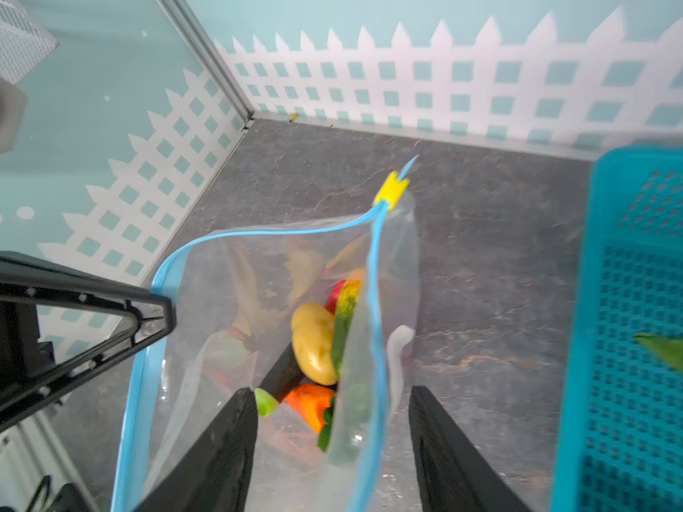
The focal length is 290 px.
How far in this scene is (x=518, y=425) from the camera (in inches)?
12.35

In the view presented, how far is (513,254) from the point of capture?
0.383 m

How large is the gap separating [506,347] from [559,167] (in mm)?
255

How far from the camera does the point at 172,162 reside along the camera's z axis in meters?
0.636

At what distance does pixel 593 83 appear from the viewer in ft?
1.181

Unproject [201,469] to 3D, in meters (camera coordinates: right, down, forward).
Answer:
(-0.031, 0.044, 0.064)

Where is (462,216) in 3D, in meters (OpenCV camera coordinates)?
(0.176, -0.056, 0.425)

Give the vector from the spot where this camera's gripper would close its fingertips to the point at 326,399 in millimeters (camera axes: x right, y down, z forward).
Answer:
(-12, 85, 191)

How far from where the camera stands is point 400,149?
0.511 meters

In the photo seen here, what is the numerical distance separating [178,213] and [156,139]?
16.4 centimetres

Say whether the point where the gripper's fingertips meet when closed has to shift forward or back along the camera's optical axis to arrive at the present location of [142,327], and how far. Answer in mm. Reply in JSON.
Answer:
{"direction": "forward", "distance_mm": 33}

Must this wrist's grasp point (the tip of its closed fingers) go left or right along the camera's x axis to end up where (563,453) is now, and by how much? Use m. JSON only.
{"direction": "right", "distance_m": 0.163}

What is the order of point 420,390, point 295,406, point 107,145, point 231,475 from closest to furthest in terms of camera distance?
point 231,475, point 420,390, point 295,406, point 107,145

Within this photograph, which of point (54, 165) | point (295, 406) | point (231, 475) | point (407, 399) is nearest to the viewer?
point (231, 475)

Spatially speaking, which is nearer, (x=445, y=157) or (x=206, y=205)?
(x=445, y=157)

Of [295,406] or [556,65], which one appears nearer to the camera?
[295,406]

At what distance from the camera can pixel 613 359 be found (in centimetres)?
30.9

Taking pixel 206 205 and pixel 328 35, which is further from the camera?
pixel 206 205

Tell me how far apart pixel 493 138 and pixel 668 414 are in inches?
15.26

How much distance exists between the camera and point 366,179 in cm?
50.8

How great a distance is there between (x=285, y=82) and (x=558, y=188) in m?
0.539

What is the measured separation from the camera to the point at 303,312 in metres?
0.332

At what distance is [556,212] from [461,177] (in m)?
0.131

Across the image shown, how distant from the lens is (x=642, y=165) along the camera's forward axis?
0.283 meters

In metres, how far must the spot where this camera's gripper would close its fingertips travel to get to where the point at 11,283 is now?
0.130

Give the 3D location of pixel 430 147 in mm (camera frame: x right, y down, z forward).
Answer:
(151, -177, 493)

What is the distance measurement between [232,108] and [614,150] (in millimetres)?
753
